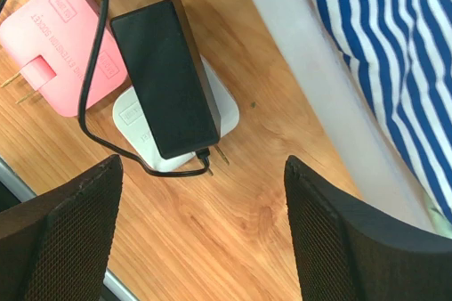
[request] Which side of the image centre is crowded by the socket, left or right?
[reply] left
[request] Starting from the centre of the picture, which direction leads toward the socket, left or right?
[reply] left
